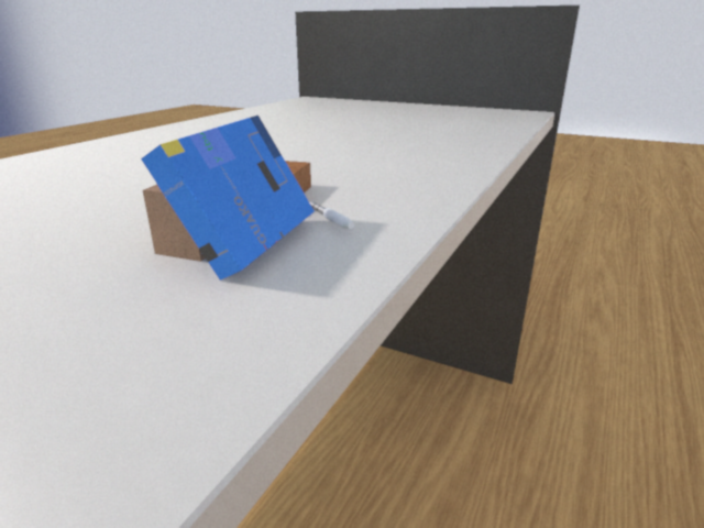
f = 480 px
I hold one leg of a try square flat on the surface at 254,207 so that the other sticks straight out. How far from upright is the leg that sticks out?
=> 59°.
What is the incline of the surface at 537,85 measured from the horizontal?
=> 90°.
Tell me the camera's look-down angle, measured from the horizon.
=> 26°.
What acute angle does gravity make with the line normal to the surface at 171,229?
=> 90°.
